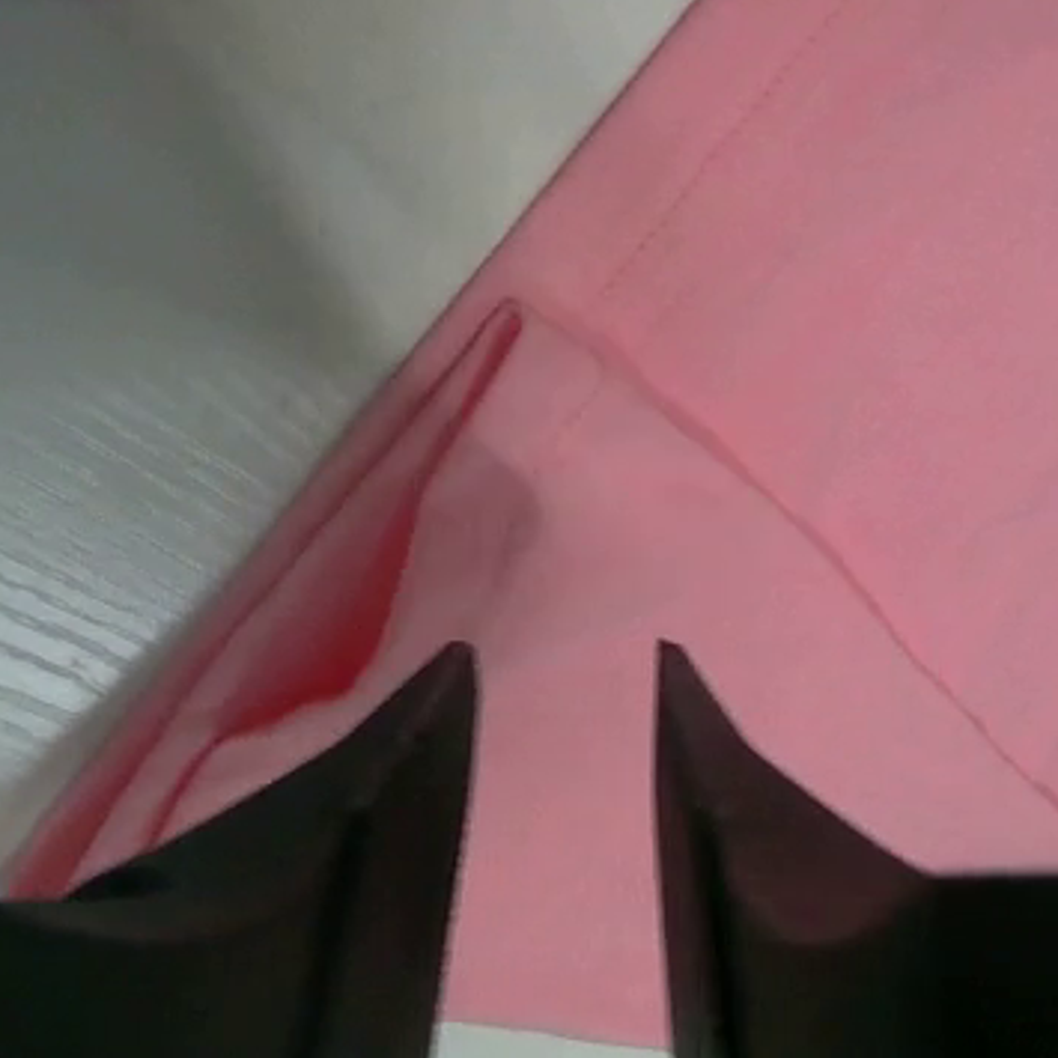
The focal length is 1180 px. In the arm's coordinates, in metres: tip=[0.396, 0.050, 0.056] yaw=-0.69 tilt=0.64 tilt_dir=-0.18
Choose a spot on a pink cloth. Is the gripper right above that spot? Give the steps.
Pink cloth: pixel (973, 359)
Going straight down, the gripper lands at: (414, 511)
Error right in the picture ~ 0.120 m
Error up in the picture ~ -0.003 m
Picture right, in the arm's axes = (cos(yaw), sin(yaw)) = (cos(-0.69), sin(-0.69)) = (0.771, -0.637)
Picture up, in the arm's axes = (-sin(yaw), cos(yaw)) = (0.637, 0.771)
Move = error right * picture right + error up * picture up = 0.120 * (0.771, -0.637) + (-0.003) * (0.637, 0.771) = (0.091, -0.079) m
Goal = tip + move = (0.396, 0.050) + (0.091, -0.079) = (0.487, -0.029) m
Length of the move = sqrt(0.091**2 + (-0.079)**2) = 0.121 m
Lined up (within 0.02 m)? 0.121 >= 0.02, so no
